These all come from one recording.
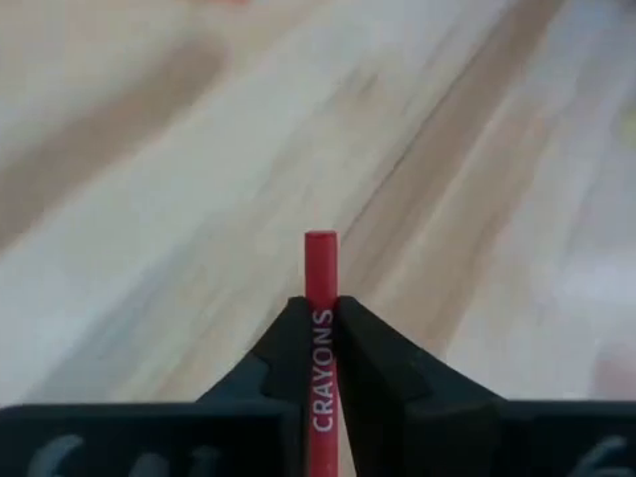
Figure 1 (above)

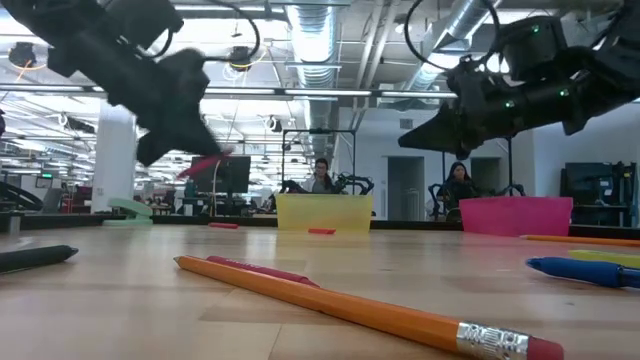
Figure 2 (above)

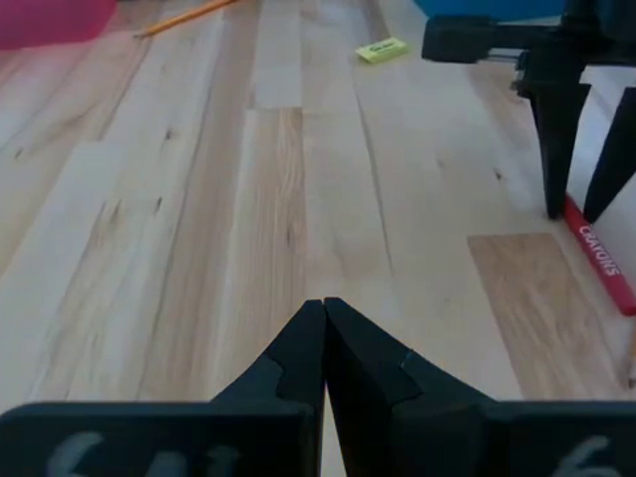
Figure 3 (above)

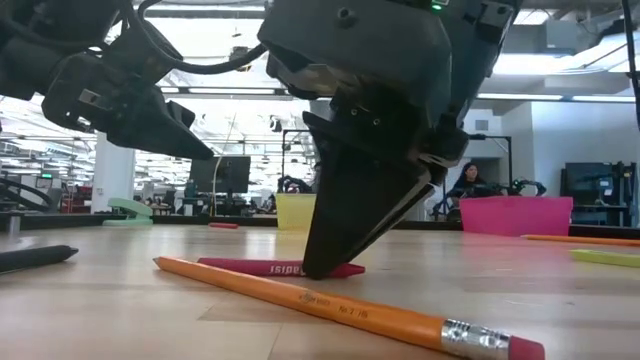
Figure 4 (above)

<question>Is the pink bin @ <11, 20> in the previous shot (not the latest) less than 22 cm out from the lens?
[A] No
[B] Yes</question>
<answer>A</answer>
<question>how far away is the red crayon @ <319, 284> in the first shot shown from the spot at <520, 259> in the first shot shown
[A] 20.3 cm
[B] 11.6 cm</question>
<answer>A</answer>
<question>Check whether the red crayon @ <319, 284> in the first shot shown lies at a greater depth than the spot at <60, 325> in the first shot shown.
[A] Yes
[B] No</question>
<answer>B</answer>
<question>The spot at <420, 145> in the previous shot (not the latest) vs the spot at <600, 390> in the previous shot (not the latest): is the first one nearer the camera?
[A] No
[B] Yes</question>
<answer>A</answer>
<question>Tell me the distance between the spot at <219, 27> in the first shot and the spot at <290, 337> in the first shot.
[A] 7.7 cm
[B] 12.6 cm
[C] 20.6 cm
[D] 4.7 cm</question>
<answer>C</answer>
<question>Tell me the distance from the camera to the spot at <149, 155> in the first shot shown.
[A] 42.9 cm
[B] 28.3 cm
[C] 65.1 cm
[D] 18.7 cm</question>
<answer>D</answer>
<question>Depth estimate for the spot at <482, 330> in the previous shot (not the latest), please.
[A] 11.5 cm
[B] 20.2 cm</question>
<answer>B</answer>
